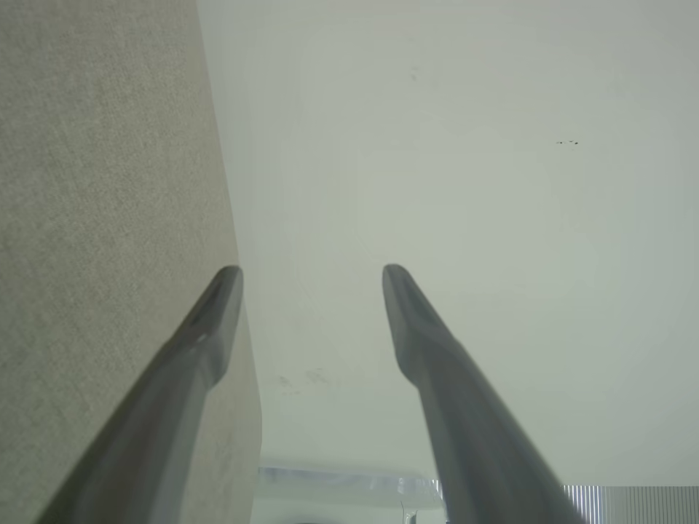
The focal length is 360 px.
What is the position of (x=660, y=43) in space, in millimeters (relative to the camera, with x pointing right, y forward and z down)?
(446, 503, -313)

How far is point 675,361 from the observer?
903 millimetres

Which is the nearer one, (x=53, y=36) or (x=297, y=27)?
(x=53, y=36)

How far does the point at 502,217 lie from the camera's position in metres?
0.666

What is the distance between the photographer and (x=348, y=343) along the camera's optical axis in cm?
85.3

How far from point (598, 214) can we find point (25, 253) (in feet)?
2.606

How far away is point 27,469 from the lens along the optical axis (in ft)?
0.461

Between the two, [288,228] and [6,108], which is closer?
[6,108]

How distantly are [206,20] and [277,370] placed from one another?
75.2 cm

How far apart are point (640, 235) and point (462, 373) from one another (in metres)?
0.819

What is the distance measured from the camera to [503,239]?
694 mm

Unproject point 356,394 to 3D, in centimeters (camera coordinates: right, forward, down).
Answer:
(1.6, 97.0, 35.7)

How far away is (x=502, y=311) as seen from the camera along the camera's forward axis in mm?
801

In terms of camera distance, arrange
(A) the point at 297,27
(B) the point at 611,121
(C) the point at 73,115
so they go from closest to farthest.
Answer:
1. (C) the point at 73,115
2. (A) the point at 297,27
3. (B) the point at 611,121

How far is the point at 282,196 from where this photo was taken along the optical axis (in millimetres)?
626

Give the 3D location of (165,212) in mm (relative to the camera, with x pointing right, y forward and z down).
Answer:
(-129, 240, -35)

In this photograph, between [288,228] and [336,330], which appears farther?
[336,330]

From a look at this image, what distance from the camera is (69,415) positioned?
16.2cm

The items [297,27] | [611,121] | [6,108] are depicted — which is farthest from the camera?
[611,121]

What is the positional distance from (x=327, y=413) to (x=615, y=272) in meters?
0.778

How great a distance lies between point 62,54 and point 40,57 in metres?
0.013

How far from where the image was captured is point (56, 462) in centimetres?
15.6

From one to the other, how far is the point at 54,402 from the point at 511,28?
2.066ft
